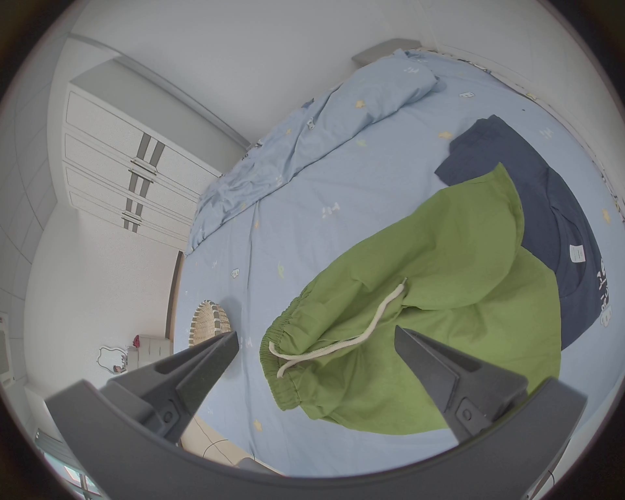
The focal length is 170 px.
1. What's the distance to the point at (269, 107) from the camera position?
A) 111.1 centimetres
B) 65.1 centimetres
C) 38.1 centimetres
A
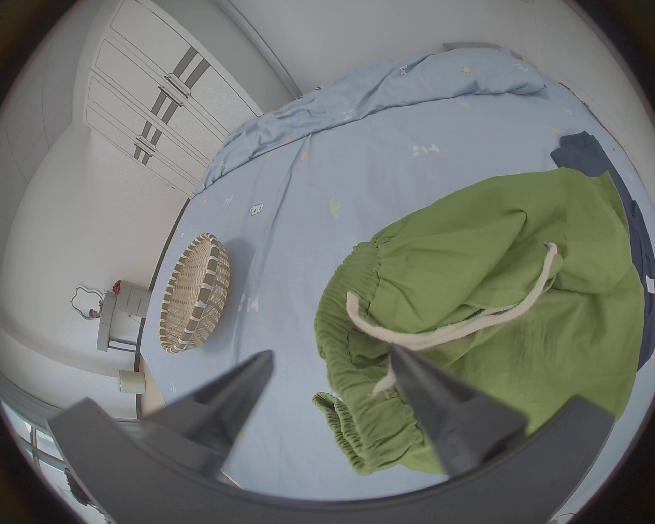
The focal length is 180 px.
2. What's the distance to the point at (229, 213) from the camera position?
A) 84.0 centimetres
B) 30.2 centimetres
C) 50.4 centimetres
C
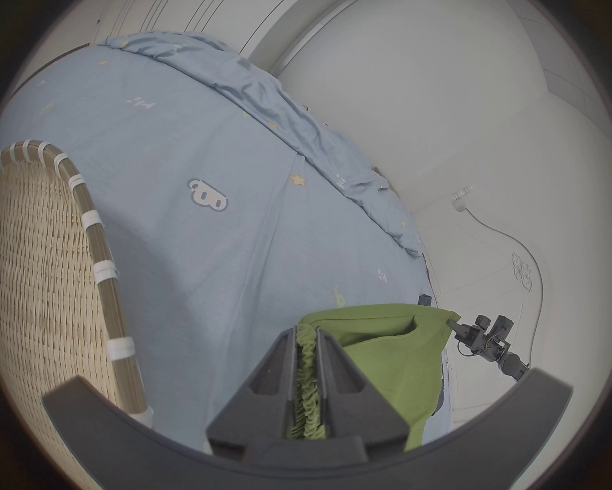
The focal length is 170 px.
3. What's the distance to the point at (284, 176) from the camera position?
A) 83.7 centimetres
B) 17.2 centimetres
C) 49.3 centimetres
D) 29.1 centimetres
D
